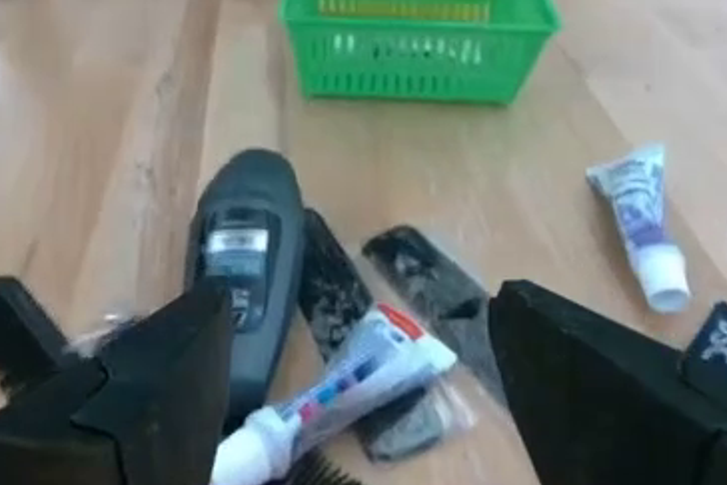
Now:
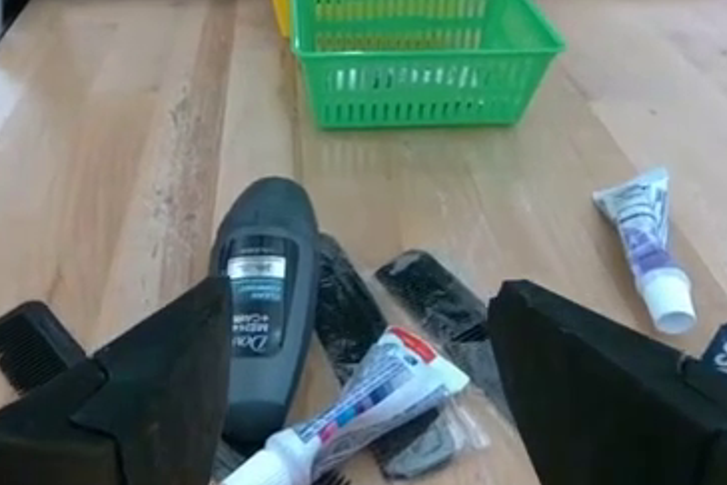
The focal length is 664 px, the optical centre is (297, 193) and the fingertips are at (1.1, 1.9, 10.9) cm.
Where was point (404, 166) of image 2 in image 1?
[395, 139]
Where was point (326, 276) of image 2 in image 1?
[310, 250]
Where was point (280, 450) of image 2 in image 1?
[260, 429]
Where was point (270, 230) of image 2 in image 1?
[253, 203]
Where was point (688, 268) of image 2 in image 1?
[682, 245]
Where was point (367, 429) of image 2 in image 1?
[350, 407]
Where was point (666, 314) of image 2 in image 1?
[660, 291]
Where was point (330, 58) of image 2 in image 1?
[329, 25]
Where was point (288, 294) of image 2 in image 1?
[270, 268]
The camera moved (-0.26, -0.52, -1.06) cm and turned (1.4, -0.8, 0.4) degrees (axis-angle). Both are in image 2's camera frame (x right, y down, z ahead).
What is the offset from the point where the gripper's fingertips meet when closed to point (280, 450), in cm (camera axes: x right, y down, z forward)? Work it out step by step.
Same point in image 1: (260, 429)
Lens distortion: small
Without the rotation = (260, 429) rotated by (-1.4, 0.8, -0.4) degrees = (271, 447)
Shift in x = 271 − 280 = -9 px, too small to triangulate
Estimated depth ≈ 20.7 cm
Right of the camera = (x − centre x) × depth ÷ focal length = (280 − 297) × 20.7 ÷ 664 = -0.5 cm
Down from the camera = (y − centre y) × depth ÷ focal length = (450 − 193) × 20.7 ÷ 664 = 8.0 cm
From the fingertips = (right, down, depth) − fingertips = (-0.5, 8.0, 20.7) − (1.1, 1.9, 10.9) = (-1.6, 6.1, 9.8) cm
Between the fingers? no
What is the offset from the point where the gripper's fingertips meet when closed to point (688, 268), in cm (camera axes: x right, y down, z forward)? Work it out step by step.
Same point in image 1: (682, 245)
Lens distortion: small
Without the rotation = (682, 245) rotated by (-1.4, 0.8, -0.4) degrees = (696, 259)
Shift in y = 259 − 268 = -9 px, too small to triangulate
Estimated depth ≈ 30.5 cm
Right of the camera ≈ 18.1 cm
Down from the camera ≈ 3.5 cm
From the fingertips = (right, down, depth) − fingertips = (18.1, 3.5, 30.5) − (1.1, 1.9, 10.9) = (17.0, 1.6, 19.6) cm
Between the fingers? no
